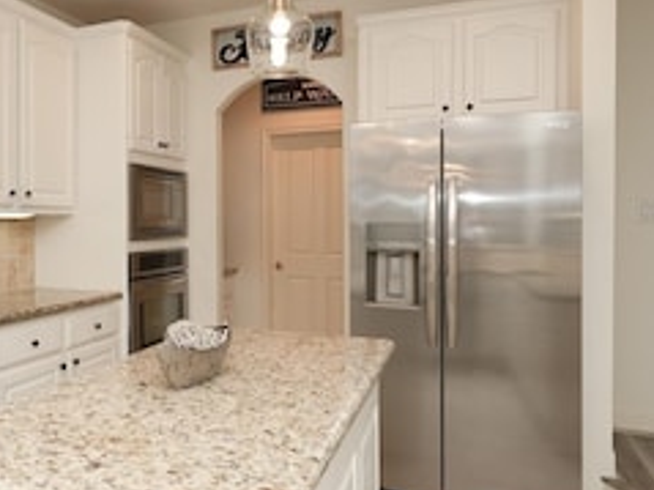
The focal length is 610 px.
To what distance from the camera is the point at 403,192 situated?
2903mm

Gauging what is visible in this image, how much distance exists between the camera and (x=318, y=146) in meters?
5.27

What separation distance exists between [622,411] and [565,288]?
120cm

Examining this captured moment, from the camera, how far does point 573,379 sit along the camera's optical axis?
9.34 feet

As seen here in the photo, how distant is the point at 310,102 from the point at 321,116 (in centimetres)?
15

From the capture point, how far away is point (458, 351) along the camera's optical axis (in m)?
2.89

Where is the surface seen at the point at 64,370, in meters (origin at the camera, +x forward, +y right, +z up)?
(2.75, -1.29, -0.61)

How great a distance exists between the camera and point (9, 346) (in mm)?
2386

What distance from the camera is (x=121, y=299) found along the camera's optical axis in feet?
10.5

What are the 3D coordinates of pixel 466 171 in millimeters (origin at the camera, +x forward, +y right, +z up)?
(2846, 540, 324)

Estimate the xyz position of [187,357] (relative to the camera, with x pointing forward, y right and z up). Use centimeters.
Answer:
(140, -35, -26)

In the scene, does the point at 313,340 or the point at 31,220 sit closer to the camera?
the point at 313,340

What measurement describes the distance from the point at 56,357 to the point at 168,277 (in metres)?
1.02

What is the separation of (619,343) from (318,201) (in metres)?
2.41

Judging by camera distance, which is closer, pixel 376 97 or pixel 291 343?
pixel 291 343

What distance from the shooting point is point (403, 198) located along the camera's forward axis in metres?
2.90

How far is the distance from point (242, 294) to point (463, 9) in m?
3.08

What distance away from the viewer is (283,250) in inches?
209

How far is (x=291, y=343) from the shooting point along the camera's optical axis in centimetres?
199

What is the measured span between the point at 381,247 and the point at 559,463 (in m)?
1.14

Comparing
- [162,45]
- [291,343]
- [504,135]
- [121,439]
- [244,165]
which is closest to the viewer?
[121,439]

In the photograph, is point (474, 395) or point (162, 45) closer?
point (474, 395)

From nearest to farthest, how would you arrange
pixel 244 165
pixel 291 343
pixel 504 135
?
pixel 291 343, pixel 504 135, pixel 244 165
